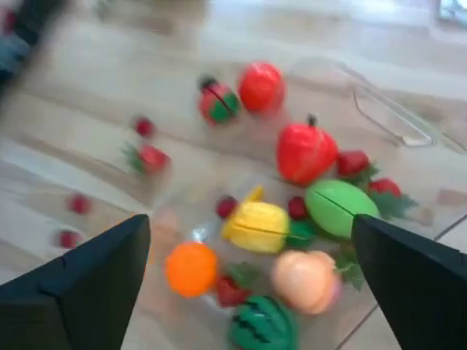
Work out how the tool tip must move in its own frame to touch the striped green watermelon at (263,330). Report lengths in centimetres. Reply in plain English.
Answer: That's 1.6 centimeters to the right, 14.6 centimeters down and 9.4 centimeters forward.
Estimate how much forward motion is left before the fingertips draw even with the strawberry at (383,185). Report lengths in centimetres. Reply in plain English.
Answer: Around 17.6 centimeters forward.
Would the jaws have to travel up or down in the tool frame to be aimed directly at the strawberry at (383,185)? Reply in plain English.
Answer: In the end effector's frame, pointing straight at the strawberry at (383,185) requires the gripper to move down.
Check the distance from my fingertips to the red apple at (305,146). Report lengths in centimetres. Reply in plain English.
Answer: Around 20.2 centimeters to the red apple at (305,146).
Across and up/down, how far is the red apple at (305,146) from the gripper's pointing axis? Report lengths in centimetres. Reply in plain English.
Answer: In gripper coordinates, pointing the fingers straight at the red apple at (305,146) calls for a shift of 6.0 centimeters to the right and 2.4 centimeters down.
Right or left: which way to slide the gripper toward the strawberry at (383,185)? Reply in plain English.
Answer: It's right for the strawberry at (383,185).
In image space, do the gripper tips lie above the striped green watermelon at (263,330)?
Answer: Yes.
